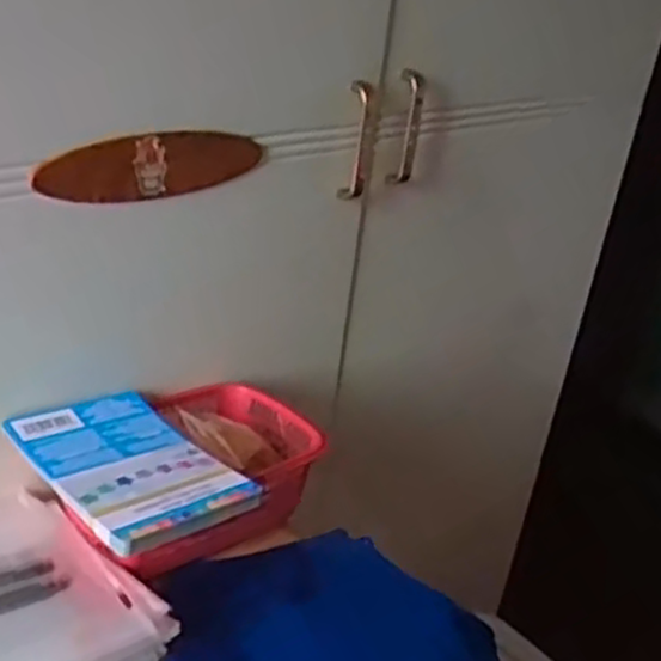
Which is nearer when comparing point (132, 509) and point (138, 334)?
point (132, 509)

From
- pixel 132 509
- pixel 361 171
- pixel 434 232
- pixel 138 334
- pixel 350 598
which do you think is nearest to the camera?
pixel 132 509

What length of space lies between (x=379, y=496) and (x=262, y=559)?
0.931 m

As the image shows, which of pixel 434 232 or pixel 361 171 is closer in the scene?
pixel 361 171

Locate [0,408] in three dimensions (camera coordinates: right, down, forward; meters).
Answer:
(-0.268, 0.064, 0.729)

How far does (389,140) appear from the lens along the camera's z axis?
2.842 feet

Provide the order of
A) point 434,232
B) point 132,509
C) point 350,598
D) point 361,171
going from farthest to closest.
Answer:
point 434,232 → point 361,171 → point 350,598 → point 132,509

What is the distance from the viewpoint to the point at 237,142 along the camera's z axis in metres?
0.739

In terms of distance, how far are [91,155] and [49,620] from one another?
326 millimetres

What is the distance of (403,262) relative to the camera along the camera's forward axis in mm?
1494

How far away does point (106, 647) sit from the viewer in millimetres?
584

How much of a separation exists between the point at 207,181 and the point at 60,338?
0.181 meters

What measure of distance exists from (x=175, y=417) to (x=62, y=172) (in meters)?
0.215

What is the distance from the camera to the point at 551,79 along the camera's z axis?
1.307 meters

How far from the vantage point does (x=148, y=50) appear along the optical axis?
32.12 inches

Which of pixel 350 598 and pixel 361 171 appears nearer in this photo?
pixel 350 598

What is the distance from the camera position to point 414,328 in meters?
1.526

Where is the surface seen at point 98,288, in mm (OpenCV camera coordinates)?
(-196, -34, 767)

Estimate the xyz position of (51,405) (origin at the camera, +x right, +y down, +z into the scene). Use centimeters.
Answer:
(-23.4, 6.4, 75.4)

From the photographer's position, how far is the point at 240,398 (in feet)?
2.678

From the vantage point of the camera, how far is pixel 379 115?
2.815 ft

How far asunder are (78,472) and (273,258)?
28.6 cm

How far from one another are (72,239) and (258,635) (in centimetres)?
35.3
